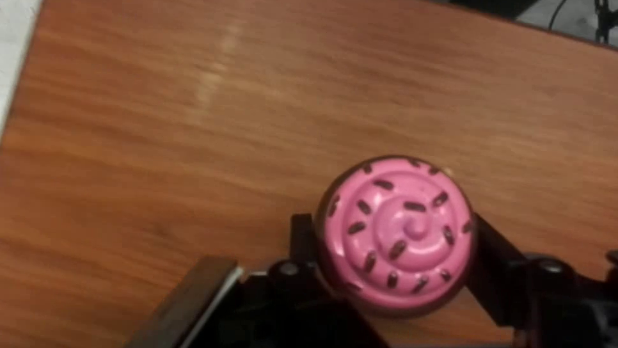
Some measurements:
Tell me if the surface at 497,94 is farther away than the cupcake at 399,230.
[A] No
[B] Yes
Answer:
B
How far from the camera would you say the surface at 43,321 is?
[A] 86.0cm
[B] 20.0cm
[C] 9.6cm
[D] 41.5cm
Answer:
B
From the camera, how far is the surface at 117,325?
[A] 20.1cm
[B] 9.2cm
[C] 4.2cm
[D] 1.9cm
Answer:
A
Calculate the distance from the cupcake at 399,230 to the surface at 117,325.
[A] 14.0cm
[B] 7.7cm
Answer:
A
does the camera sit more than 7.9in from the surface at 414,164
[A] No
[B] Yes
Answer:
A
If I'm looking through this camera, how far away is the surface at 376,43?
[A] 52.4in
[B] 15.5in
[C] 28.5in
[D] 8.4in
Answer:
D
